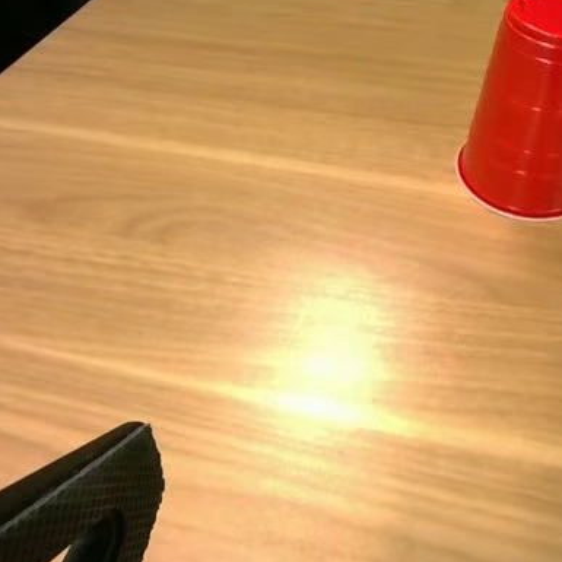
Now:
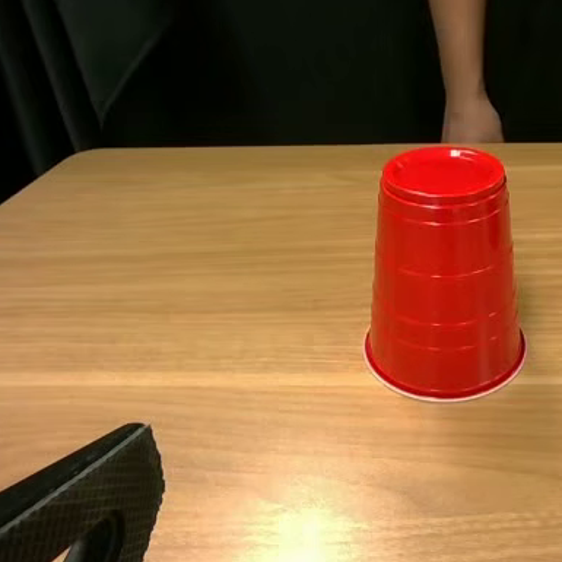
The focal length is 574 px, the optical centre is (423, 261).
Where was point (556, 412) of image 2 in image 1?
out of view
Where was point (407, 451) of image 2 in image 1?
[486, 253]
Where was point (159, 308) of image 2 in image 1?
[274, 101]
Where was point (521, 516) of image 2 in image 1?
out of view
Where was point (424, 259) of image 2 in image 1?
[530, 91]
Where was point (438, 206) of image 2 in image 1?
[552, 45]
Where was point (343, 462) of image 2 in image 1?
[432, 252]
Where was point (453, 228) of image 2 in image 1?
[561, 68]
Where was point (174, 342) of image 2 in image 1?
[289, 133]
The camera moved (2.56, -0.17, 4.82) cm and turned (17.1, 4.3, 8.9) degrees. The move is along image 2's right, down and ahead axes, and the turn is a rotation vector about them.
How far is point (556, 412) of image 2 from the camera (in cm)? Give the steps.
Match in image 1: out of view, so can't triangulate
Depth ≈ 29.6 cm
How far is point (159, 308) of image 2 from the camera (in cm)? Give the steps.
Match in image 1: (274, 101)
Lens distortion: small
With the camera's turn undone = (274, 101) rotated by (-17.1, -4.3, -8.9) degrees = (223, 302)
Parallax in x = 223 − 159 = 64 px
Pixels from centre = 223 − 423 = -200 px
Depth = (focal length × move right − pixels from centre × move ahead) / parallax = (574 × 2.56 − (-200) × 4.82) / 64 = (1469.44 − (-964)) / 64 = 2433.44 / 64 = 38.0 cm
